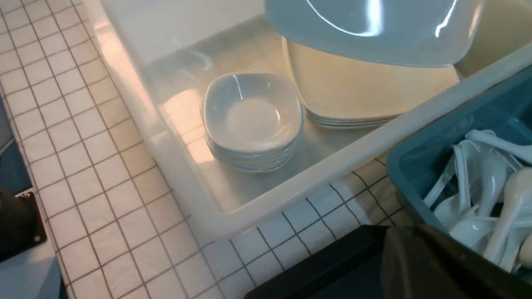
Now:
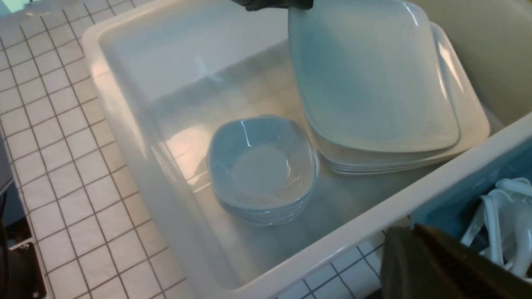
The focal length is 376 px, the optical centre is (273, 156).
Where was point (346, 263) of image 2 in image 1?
[327, 207]
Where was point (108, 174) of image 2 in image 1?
[105, 130]
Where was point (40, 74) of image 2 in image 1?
[38, 38]
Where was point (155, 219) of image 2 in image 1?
[154, 154]
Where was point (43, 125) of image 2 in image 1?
[42, 84]
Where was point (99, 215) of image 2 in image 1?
[97, 167]
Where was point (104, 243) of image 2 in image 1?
[103, 192]
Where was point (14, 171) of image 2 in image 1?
[14, 126]
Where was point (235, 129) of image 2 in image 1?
[229, 83]
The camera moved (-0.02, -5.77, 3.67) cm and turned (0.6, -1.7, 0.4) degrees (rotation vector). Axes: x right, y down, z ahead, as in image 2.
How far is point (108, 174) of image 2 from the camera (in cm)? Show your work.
Match in image 1: (105, 130)
Lens distortion: small
Without the rotation = (105, 130) rotated by (-0.6, 1.7, -0.4) degrees = (118, 135)
Disparity in y = 135 − 174 = -39 px
Pixels from centre = 135 − 156 = -21 px
Depth = (focal length × move down − pixels from centre × move ahead) ÷ disparity = (376 × (-5.77) − (-21) × 3.67) ÷ (-39) = (-2169.52 − (-77.07)) ÷ (-39) = -2092.45 ÷ (-39) = 53.7 cm
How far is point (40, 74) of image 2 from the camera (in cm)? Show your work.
Match in image 1: (38, 38)
Lens distortion: small
Without the rotation = (38, 38) rotated by (-0.6, 1.7, -0.4) degrees = (53, 46)
Disparity in y = 46 − 74 = -28 px
Pixels from centre = 46 − 156 = -110 px
Depth = (focal length × move down − pixels from centre × move ahead) ÷ disparity = (376 × (-5.77) − (-110) × 3.67) ÷ (-28) = (-2169.52 − (-403.7)) ÷ (-28) = -1765.82 ÷ (-28) = 63.1 cm
